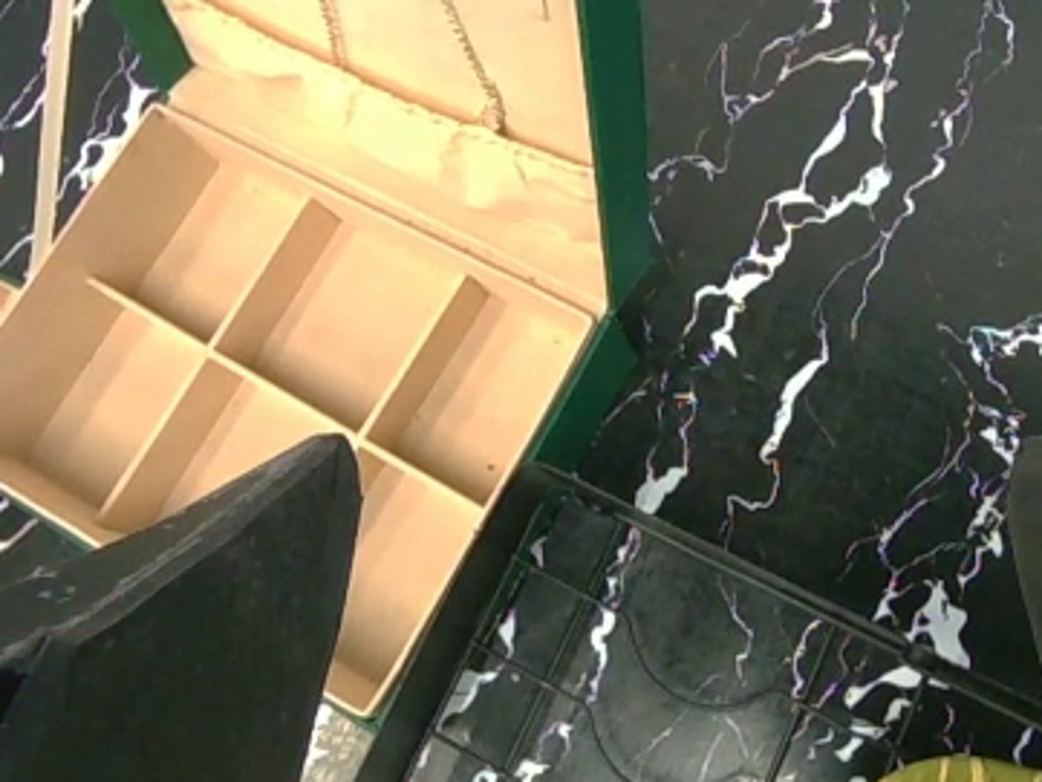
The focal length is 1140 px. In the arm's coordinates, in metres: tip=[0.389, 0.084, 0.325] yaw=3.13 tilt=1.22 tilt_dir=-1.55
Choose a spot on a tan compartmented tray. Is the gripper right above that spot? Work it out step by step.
Tan compartmented tray: at (223, 313)
Going straight down, the gripper lands at: (778, 636)
Error right in the image ≈ -0.243 m
Error up in the image ≈ 0.143 m
Image right, in the arm's axes = (cos(yaw), sin(yaw)) = (cos(3.13), sin(3.13)) = (-1.000, 0.012)
Image up, in the arm's axes = (-sin(yaw), cos(yaw)) = (-0.012, -1.000)
Move = error right * image right + error up * image up = -0.243 * (-1.000, 0.012) + 0.143 * (-0.012, -1.000) = (0.241, -0.146) m
New position = tip + move = (0.389, 0.084) + (0.241, -0.146) = (0.630, -0.062) m
Length of the move = sqrt(0.241^2 + (-0.146)^2) = 0.282 m
Lined up (within 0.02 m)? 0.282 >= 0.02, so no
